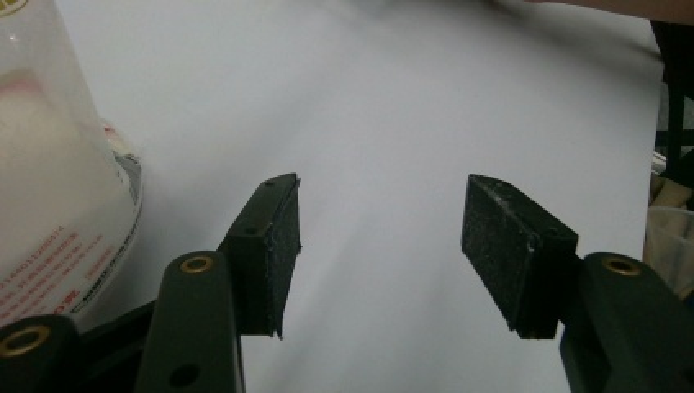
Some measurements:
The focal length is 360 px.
(1) Please identify which of the pouch at [58, 189] and the spot at [344, 365] is nearest the camera. Tell me briefly.
Solution: The pouch at [58, 189], I think.
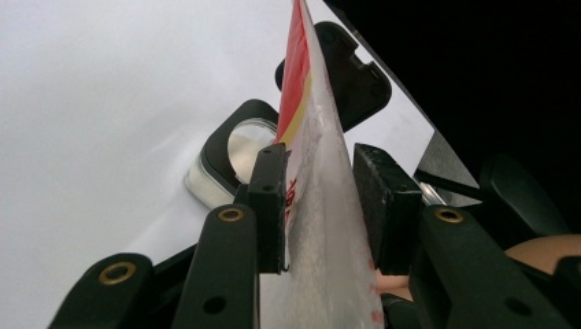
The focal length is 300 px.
(2) Please identify which of the spot at [89, 55] and the container at [233, 147] is nearest the camera. Tell me briefly.
Solution: The container at [233, 147], I think.
